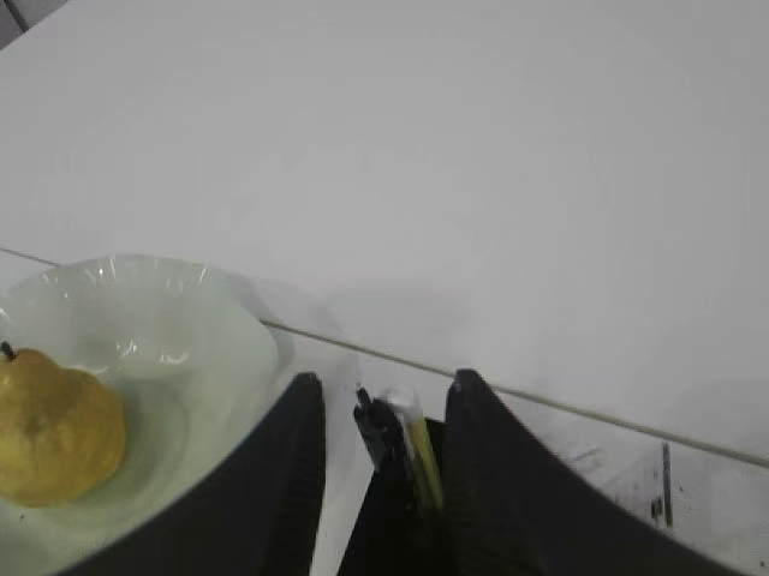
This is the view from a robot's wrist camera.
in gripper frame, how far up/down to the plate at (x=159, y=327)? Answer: 4.8 inches down
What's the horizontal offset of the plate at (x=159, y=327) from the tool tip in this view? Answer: 5.5 inches left
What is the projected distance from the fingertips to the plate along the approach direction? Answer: ~9.3 inches
